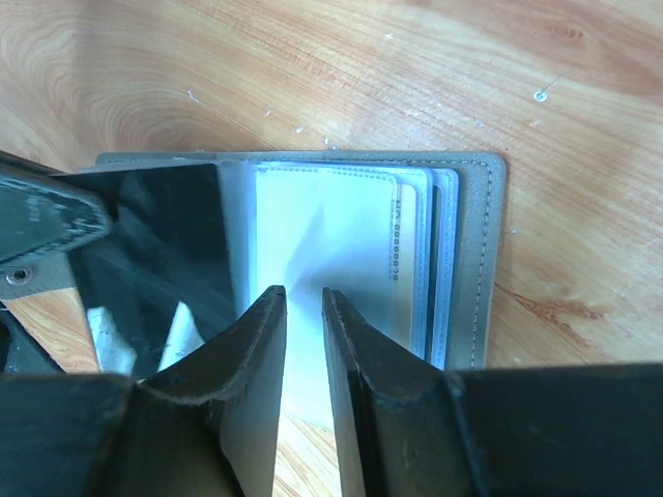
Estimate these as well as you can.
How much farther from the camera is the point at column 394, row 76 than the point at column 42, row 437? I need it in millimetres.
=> It's 106 mm deeper.
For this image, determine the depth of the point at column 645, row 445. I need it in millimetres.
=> The camera is 32 mm from the point at column 645, row 445.
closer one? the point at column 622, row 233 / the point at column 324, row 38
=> The point at column 622, row 233, it seems.
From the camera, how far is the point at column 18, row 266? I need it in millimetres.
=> Maybe 131 mm.
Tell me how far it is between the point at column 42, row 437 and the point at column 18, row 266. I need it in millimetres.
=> 126 mm or so.
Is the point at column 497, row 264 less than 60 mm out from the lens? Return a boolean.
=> false
